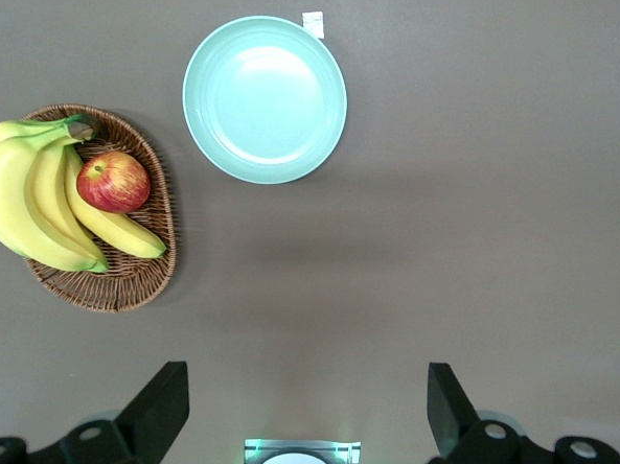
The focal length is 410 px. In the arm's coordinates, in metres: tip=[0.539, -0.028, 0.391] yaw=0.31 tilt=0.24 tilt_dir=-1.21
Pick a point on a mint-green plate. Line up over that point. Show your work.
Mint-green plate: pixel (265, 98)
Going straight down, the gripper lands at: (322, 168)
Error right in the image ≈ -0.068 m
Error up in the image ≈ 0.091 m
Image right, in the arm's axes = (cos(yaw), sin(yaw)) = (cos(0.31), sin(0.31)) = (0.952, 0.305)
Image up, in the arm's axes = (-sin(yaw), cos(yaw)) = (-0.305, 0.952)
Move = error right · image right + error up · image up = -0.068 · (0.952, 0.305) + 0.091 · (-0.305, 0.952) = (-0.092, 0.066) m
Goal = tip + move = (0.539, -0.028) + (-0.092, 0.066) = (0.447, 0.038) m
Length of the move = √((-0.092)² + 0.066²) = 0.113 m
Lined up before the move (within 0.02 m)? 0.113 ≥ 0.02, so no
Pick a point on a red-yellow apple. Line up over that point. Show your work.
Red-yellow apple: pixel (112, 182)
Going straight down, the gripper lands at: (322, 168)
Error right in the image ≈ -0.239 m
Error up in the image ≈ 0.007 m, after correcting for the viewing angle (in raw pixels, the point is below the landing spot)
Image right, in the arm's axes = (cos(yaw), sin(yaw)) = (cos(0.31), sin(0.31)) = (0.952, 0.305)
Image up, in the arm's axes = (-sin(yaw), cos(yaw)) = (-0.305, 0.952)
Move = error right · image right + error up · image up = -0.239 · (0.952, 0.305) + 0.007 · (-0.305, 0.952) = (-0.230, -0.066) m
Goal = tip + move = (0.539, -0.028) + (-0.230, -0.066) = (0.309, -0.094) m
Length of the move = √((-0.230)² + (-0.066)²) = 0.239 m
Lined up before the move (within 0.02 m)? 0.239 ≥ 0.02, so no
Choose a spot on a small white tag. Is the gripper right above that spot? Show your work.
Small white tag: pixel (314, 24)
Going straight down, the gripper lands at: (322, 168)
Error right in the image ≈ -0.004 m
Error up in the image ≈ 0.175 m
Image right, in the arm's axes = (cos(yaw), sin(yaw)) = (cos(0.31), sin(0.31)) = (0.952, 0.305)
Image up, in the arm's axes = (-sin(yaw), cos(yaw)) = (-0.305, 0.952)
Move = error right · image right + error up · image up = -0.004 · (0.952, 0.305) + 0.175 · (-0.305, 0.952) = (-0.057, 0.165) m
Goal = tip + move = (0.539, -0.028) + (-0.057, 0.165) = (0.482, 0.137) m
Length of the move = √((-0.057)² + 0.165²) = 0.175 m
Lined up (within 0.02 m)? 0.175 ≥ 0.02, so no
